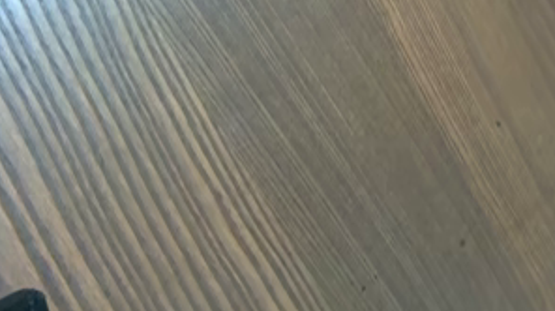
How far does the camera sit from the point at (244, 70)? 319 mm
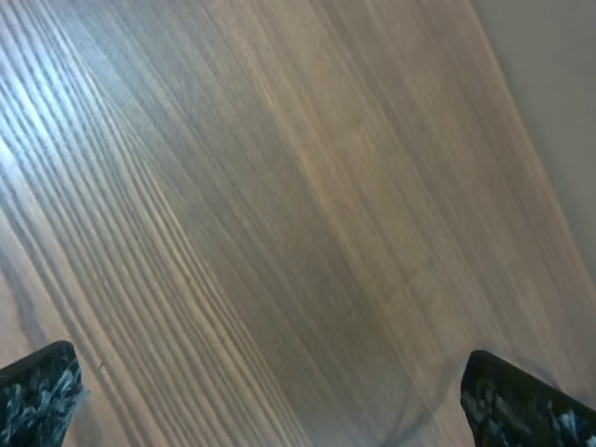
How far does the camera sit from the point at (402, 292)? 412 mm
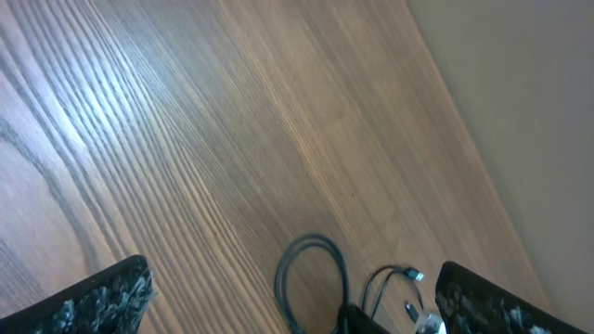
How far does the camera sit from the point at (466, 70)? 555 mm
